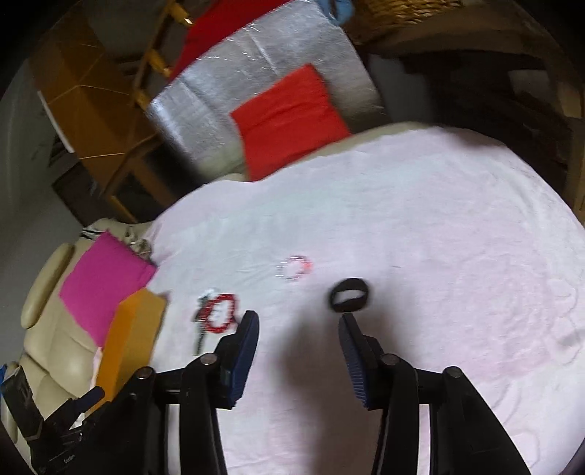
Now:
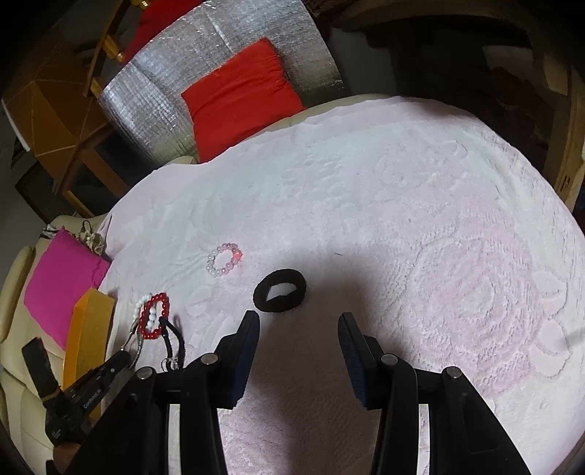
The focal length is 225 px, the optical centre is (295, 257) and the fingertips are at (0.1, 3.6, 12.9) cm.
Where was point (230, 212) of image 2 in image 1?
[296, 229]
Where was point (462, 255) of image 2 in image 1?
[492, 267]
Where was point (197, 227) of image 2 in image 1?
[262, 240]
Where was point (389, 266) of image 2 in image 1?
[437, 276]
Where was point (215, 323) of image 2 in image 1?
[285, 323]
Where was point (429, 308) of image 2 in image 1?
[467, 308]
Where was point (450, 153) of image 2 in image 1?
[483, 182]
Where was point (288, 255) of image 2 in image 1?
[353, 266]
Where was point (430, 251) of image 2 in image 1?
[468, 264]
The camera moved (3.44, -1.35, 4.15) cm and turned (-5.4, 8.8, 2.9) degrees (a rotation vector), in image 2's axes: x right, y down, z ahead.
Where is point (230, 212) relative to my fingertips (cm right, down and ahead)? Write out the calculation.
In image 1: (296, 229)
Lens distortion: too large to triangulate
Depth by eye ≈ 30.4 cm
Right of the camera ≈ -9.1 cm
Down from the camera ≈ -6.3 cm
From the fingertips = (right, down, depth) − fingertips = (-9.1, -6.3, 30.4) − (0.1, 3.6, 12.9) = (-9.2, -9.9, 17.5) cm
Between the fingers? no
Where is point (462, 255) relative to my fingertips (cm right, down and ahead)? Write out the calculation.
In image 1: (492, 267)
Lens distortion: too large to triangulate
Depth by eye ≈ 13.8 cm
Right of the camera ≈ 12.8 cm
Down from the camera ≈ -0.1 cm
From the fingertips = (right, down, depth) − fingertips = (12.8, -0.1, 13.8) − (0.1, 3.6, 12.9) = (12.7, -3.7, 0.9) cm
Between the fingers? no
